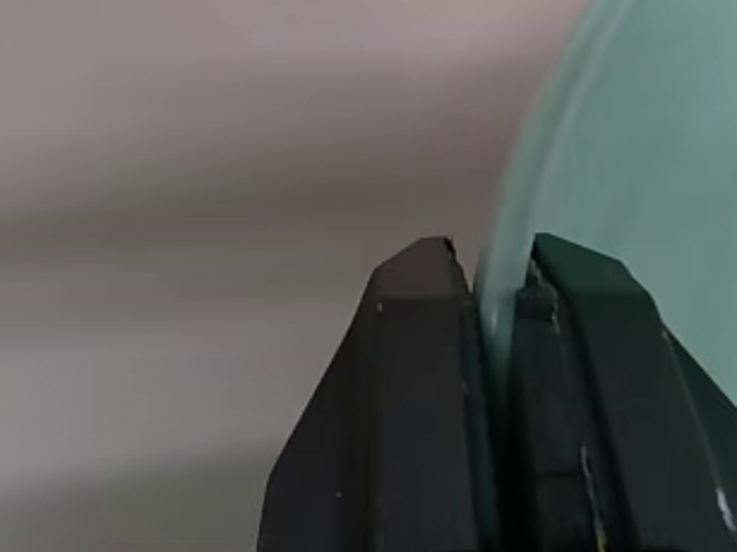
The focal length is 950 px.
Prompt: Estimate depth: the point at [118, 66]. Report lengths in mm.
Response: 133 millimetres.

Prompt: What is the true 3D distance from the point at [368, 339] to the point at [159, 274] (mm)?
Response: 63 millimetres.

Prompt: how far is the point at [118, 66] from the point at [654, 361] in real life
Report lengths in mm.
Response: 91 millimetres.

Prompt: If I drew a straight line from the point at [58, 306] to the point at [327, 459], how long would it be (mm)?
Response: 70 millimetres.

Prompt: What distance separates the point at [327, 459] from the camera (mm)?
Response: 67 millimetres.

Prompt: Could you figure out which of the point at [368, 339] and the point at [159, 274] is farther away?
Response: The point at [159, 274].

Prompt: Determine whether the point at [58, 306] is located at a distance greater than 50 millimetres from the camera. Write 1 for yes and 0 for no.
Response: 1

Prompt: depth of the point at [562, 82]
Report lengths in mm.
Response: 81 millimetres.

